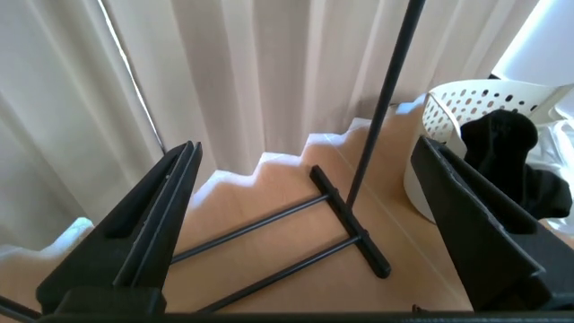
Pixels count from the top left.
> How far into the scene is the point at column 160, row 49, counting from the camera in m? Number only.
0.606
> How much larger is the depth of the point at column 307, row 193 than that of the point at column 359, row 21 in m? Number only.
0.189
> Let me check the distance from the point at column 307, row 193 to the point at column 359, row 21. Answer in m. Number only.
0.546
